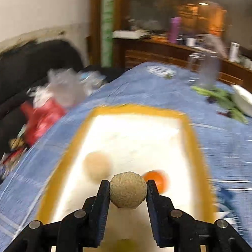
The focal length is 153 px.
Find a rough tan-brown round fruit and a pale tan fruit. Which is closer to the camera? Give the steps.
Rough tan-brown round fruit: pixel (128, 190), depth ≈ 11.1 cm
Pale tan fruit: pixel (97, 166), depth ≈ 19.6 cm
Depths: 11.1 < 19.6
Closer to the camera: rough tan-brown round fruit
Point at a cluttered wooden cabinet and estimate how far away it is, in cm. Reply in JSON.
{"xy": [178, 51], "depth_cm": 94.2}
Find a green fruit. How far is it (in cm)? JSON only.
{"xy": [126, 249], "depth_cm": 13.6}
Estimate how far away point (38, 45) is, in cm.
78.6
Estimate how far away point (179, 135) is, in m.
0.29
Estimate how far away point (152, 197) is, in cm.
9.8
